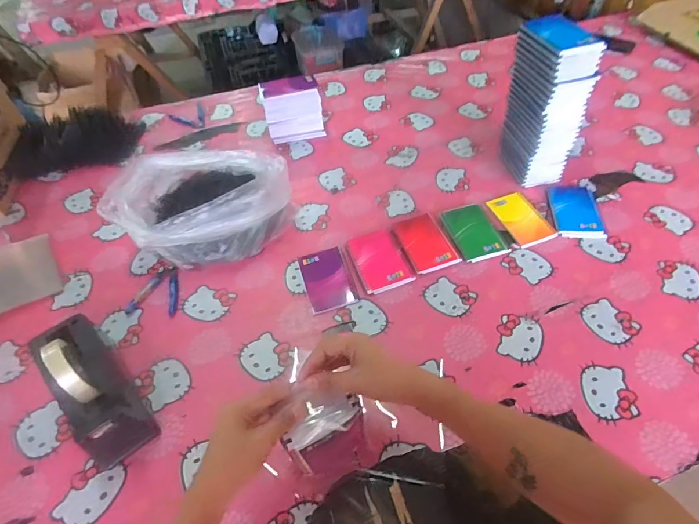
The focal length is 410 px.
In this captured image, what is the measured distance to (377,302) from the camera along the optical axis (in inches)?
28.05

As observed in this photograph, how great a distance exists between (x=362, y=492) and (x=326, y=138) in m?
0.803

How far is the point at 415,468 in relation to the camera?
0.542m

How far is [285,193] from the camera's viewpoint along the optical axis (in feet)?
2.690

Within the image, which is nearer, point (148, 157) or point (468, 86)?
point (148, 157)

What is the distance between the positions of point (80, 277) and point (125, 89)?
1897 millimetres

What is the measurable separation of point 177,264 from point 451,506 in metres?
0.614

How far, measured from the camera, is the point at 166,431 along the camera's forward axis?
60.8 centimetres

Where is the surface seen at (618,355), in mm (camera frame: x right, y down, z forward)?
(427, 148, 618)

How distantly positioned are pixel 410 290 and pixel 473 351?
0.506 ft

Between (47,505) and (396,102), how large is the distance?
1.100 meters

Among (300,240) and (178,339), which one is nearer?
(178,339)

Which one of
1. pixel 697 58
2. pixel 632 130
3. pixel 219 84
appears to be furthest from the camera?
pixel 219 84

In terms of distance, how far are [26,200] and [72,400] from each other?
2.177 feet

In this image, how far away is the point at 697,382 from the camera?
0.576 metres

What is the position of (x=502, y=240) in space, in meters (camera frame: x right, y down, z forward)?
(0.296, -0.041, 0.767)

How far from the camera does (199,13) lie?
195.8 cm

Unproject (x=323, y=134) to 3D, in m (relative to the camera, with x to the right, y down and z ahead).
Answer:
(-0.064, -0.325, 1.042)

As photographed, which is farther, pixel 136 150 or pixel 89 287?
pixel 136 150

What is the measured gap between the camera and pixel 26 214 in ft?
3.168

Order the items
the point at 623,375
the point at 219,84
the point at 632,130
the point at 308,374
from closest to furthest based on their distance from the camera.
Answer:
the point at 308,374 → the point at 623,375 → the point at 632,130 → the point at 219,84

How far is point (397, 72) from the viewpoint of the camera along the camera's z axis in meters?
1.248

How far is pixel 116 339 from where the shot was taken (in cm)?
71.3
